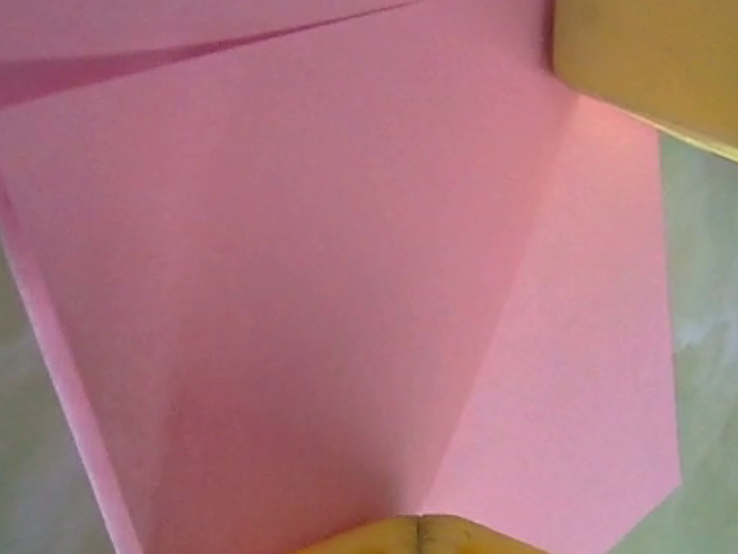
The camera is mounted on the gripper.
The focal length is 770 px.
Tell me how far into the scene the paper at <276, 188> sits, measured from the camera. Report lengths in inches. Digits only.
3.2

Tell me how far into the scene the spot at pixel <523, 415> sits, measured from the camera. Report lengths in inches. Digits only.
4.5

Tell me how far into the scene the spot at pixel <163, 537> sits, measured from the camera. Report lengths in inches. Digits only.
3.1

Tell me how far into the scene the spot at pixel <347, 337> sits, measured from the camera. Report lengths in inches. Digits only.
3.6

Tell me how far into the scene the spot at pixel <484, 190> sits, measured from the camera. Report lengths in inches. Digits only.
4.0

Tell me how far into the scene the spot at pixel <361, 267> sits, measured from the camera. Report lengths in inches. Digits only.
3.5

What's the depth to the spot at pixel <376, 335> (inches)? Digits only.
3.7

